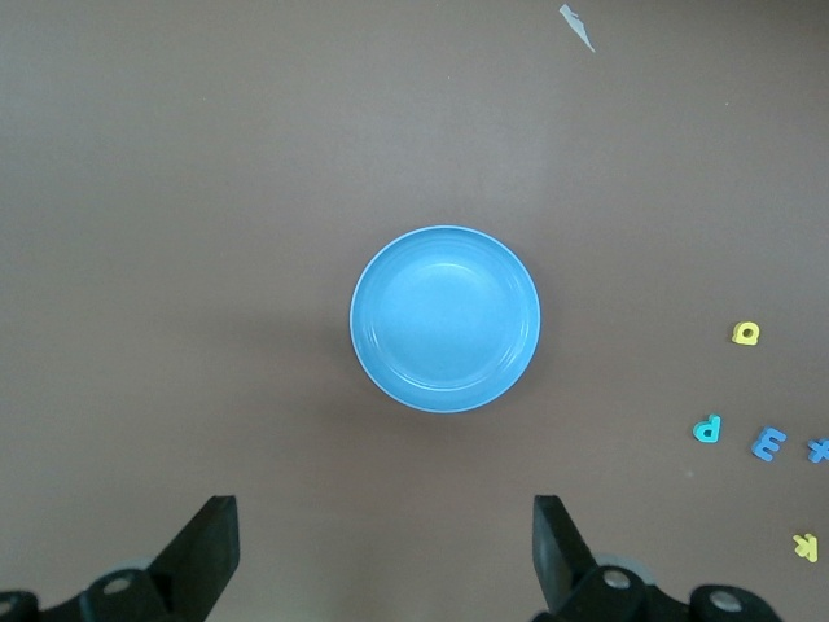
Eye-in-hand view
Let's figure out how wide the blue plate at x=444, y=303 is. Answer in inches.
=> 7.7 inches.
